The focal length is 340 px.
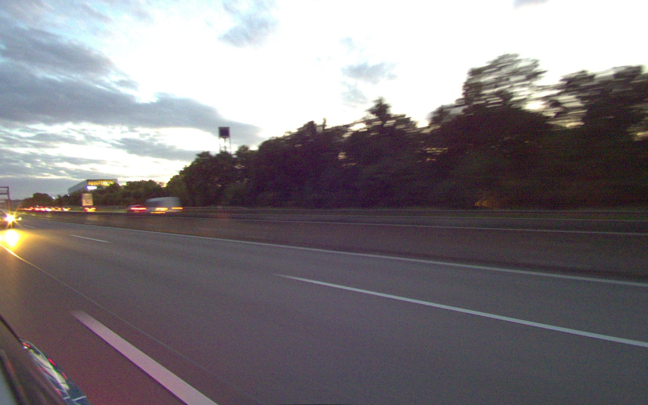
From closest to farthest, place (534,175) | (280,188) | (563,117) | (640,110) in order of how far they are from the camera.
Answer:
(640,110), (563,117), (534,175), (280,188)

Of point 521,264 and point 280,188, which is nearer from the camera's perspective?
point 521,264

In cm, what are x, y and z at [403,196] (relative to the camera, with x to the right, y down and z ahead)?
(917, -53, 3672)

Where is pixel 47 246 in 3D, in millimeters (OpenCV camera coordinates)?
(-10914, 1778, 13537)

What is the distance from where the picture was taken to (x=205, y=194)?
66354 mm

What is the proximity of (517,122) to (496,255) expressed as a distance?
3134cm

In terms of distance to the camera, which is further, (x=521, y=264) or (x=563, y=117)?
(x=563, y=117)

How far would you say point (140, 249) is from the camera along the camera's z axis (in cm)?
1213

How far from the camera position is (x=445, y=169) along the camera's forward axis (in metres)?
38.5

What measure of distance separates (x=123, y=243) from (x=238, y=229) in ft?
15.7

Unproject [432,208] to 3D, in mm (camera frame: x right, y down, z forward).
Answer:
(12015, 692, 35703)

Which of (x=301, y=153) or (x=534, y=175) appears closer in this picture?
(x=534, y=175)

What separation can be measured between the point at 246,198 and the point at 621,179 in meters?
49.3

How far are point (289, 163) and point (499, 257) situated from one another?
45.1m

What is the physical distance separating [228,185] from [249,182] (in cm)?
540

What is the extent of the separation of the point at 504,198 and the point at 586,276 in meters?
26.8

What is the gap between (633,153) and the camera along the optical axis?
25.7 meters

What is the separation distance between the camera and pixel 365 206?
40.7 metres

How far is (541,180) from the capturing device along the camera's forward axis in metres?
29.9

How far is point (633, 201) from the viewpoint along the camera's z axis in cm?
2527

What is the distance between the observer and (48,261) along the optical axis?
9595 millimetres

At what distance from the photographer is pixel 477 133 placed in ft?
124

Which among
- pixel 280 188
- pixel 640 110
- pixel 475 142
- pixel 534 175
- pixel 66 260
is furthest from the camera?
pixel 280 188
